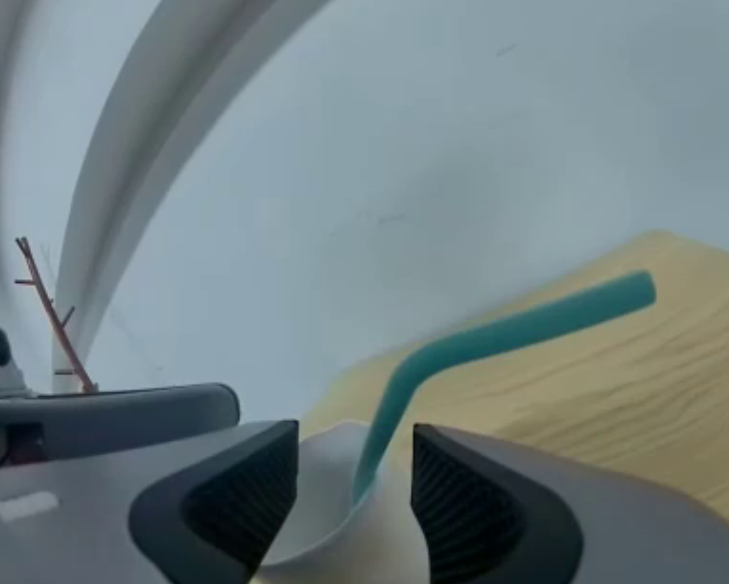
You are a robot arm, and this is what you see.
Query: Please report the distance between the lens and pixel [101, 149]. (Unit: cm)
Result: 48 cm
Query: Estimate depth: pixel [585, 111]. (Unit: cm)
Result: 29 cm
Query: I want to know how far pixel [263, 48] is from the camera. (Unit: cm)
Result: 41 cm
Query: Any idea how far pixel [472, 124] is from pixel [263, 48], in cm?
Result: 40 cm
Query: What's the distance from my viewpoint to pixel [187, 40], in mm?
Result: 392 mm
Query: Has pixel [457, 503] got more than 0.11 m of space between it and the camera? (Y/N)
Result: N
